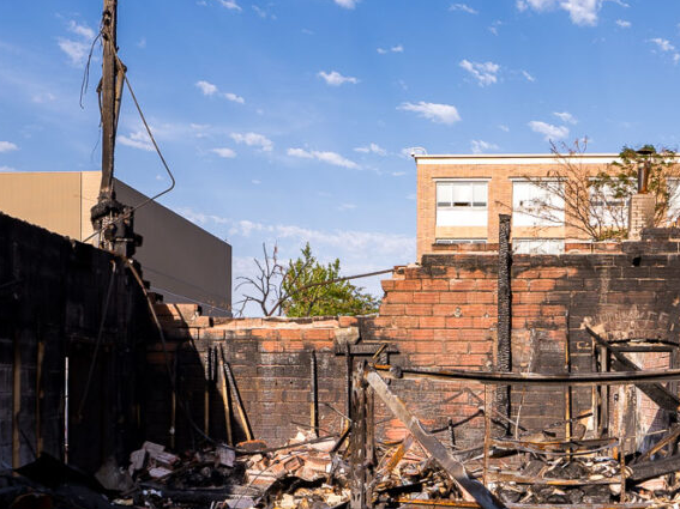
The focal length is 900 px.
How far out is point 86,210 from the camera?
120ft

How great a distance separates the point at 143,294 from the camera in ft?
48.4

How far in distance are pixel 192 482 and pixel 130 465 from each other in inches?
52.1

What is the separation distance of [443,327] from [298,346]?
2367 millimetres

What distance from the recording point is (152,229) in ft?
127

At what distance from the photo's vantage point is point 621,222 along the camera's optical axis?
119ft

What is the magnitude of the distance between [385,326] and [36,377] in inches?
224

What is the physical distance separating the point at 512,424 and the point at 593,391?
52.9 inches

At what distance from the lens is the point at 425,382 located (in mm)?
14070

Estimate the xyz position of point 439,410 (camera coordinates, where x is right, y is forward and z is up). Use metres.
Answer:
(1.56, 14.02, -2.45)

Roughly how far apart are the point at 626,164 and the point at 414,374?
27.9 m

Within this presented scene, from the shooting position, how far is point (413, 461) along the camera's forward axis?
13.1 metres

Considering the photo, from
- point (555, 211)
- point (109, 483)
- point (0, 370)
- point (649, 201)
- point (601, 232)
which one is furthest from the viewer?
point (555, 211)

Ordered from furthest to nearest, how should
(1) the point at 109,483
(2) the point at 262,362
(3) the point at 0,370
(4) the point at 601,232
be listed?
(4) the point at 601,232
(2) the point at 262,362
(1) the point at 109,483
(3) the point at 0,370

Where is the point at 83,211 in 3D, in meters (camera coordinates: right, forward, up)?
(-10.23, 36.18, 1.70)

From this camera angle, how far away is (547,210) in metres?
41.6

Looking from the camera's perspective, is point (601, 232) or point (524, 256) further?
point (601, 232)

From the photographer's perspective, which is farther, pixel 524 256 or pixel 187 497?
pixel 524 256

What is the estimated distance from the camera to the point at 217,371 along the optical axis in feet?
48.3

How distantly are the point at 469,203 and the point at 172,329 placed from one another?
29.0 m

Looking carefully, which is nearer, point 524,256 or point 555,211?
point 524,256

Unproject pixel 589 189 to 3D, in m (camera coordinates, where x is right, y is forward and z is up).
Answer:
(10.99, 39.78, 2.83)

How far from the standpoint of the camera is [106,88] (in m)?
14.9
